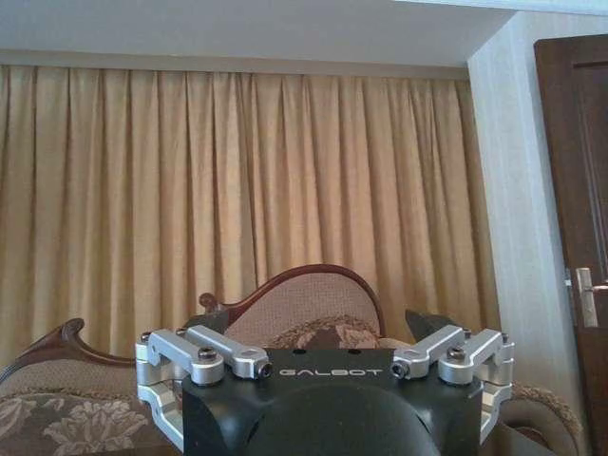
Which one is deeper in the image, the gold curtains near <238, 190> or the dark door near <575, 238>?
gold curtains
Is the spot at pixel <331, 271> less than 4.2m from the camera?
Yes.
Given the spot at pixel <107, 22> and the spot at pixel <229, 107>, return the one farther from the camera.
spot at pixel <229, 107>
